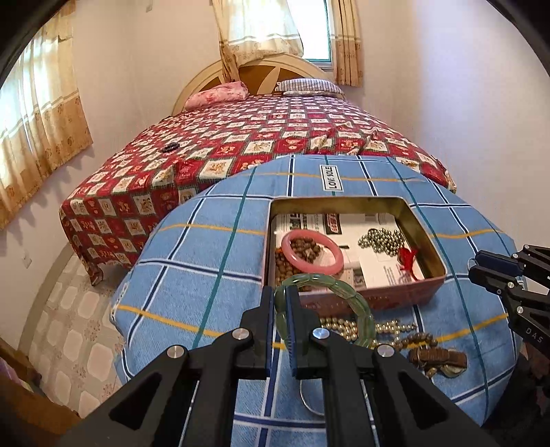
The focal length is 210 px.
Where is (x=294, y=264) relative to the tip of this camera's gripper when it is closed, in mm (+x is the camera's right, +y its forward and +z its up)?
(19, 95, 5)

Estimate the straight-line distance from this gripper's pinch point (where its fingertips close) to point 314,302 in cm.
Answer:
6.7

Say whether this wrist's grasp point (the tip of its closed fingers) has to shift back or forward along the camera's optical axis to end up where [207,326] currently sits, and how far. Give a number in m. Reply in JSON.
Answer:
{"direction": "forward", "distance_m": 0.065}

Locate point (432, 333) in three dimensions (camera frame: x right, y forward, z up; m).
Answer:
(0.171, 0.167, -0.106)

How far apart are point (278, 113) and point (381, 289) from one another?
3.601 ft

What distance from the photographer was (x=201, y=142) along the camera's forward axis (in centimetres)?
69.5

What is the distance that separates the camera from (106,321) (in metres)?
0.795

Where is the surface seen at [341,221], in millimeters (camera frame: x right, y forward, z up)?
(96, 301, 22)

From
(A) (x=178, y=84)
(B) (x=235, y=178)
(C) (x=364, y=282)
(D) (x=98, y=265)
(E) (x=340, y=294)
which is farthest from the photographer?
(A) (x=178, y=84)

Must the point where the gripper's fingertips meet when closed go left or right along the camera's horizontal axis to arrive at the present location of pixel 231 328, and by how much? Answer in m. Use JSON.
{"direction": "left", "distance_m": 0.046}

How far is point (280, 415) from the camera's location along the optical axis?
0.129 metres

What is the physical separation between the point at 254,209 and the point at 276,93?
213.5cm

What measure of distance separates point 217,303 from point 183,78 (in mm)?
2589

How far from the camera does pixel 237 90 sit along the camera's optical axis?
1616 mm

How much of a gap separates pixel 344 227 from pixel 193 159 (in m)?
0.478

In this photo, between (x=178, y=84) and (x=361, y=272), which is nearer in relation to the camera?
(x=361, y=272)

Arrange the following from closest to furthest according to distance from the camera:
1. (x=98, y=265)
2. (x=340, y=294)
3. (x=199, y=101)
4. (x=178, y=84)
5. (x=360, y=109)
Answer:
(x=340, y=294) < (x=98, y=265) < (x=360, y=109) < (x=199, y=101) < (x=178, y=84)

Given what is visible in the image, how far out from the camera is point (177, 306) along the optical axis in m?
0.211

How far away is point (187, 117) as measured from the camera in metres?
1.369

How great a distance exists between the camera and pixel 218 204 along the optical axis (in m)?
0.349

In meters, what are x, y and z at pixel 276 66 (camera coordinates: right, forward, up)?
(-0.004, 1.683, 1.775)

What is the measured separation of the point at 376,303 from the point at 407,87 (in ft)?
7.990

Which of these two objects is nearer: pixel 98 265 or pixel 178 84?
pixel 98 265

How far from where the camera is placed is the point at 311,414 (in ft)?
0.424

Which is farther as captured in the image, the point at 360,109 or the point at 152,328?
the point at 360,109

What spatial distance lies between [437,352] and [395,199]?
0.217 metres

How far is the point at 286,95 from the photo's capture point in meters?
1.628
